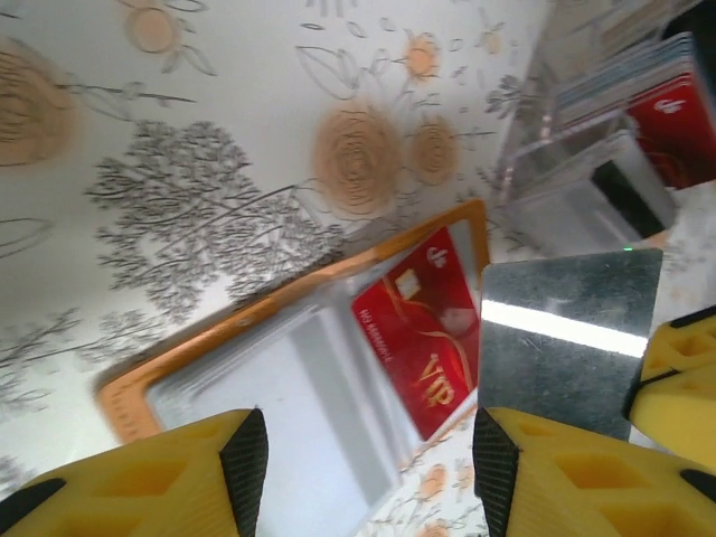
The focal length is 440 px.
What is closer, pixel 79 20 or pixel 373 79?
pixel 79 20

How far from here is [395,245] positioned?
0.168 meters

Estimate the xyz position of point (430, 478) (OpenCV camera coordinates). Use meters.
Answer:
(0.034, 0.105, 0.217)

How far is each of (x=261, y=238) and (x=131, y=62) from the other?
6.1cm

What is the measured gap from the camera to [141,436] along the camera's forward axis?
0.420 feet

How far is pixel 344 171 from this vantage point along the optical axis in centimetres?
16.2

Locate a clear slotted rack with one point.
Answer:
(559, 147)

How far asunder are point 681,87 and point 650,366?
0.119 m

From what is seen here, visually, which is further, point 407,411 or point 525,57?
point 525,57

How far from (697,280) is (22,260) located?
1.819ft

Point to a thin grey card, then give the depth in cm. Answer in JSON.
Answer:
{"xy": [565, 337], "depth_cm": 13.7}

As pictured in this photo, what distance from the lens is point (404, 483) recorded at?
0.675 feet

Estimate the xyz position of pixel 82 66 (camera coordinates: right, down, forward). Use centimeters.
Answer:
(-7.1, -5.1, 10.9)

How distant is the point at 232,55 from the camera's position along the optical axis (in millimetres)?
132

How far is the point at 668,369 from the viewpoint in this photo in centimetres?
14.1

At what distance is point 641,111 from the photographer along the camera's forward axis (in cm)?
19.1

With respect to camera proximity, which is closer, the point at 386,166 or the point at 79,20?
the point at 79,20

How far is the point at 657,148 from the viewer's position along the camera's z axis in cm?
21.2

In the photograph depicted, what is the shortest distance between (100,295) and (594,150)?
0.656 feet
